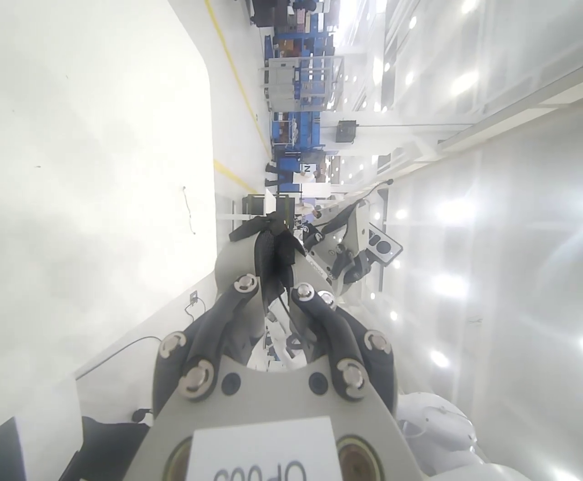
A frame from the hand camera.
- how much farther the surface at 117,454 is than the surface at 117,243: 1.1 feet
- the surface at 251,34 observed depth: 11.3 feet
- distance from the surface at 117,243 to the surface at 117,454: 2.6 feet
